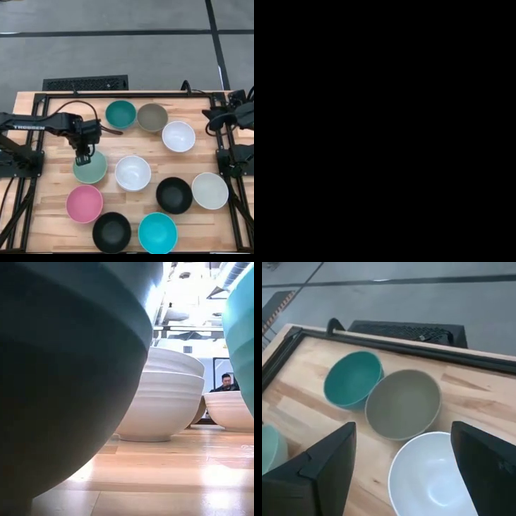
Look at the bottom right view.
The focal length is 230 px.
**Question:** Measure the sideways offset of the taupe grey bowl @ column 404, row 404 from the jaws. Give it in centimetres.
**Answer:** Roughly 3.6 centimetres to the right for the taupe grey bowl @ column 404, row 404.

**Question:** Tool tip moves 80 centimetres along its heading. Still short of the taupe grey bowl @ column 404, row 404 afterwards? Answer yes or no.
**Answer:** No.

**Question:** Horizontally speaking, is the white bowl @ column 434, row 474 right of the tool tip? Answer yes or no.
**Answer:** Yes.

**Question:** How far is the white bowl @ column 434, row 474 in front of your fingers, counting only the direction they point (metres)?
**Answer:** Something like 0.221 metres.

